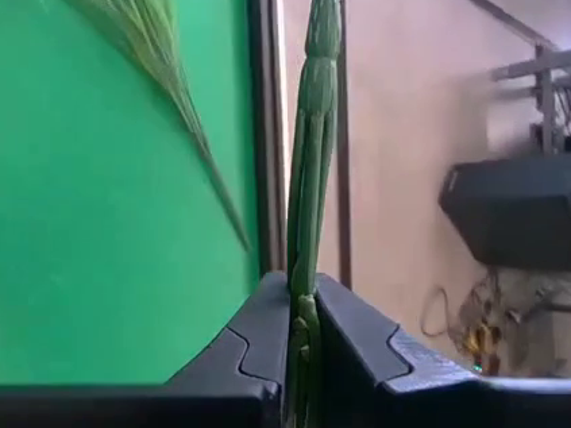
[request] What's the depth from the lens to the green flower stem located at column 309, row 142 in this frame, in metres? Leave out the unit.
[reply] 0.095
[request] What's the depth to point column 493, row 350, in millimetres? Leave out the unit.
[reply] 2626
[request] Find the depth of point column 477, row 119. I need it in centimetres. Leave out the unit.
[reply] 249.7
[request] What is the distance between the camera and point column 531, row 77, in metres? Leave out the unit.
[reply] 2.802
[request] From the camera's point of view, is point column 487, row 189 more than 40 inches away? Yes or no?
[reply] yes
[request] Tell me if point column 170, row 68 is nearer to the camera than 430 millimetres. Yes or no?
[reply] yes
